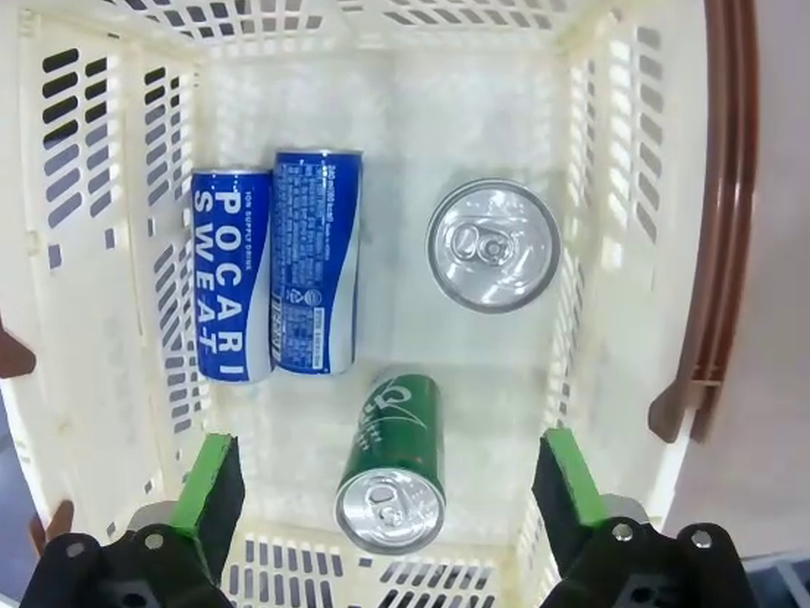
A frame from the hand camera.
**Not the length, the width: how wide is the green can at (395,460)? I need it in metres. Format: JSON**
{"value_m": 0.047}

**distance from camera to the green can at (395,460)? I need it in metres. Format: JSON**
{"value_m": 0.242}

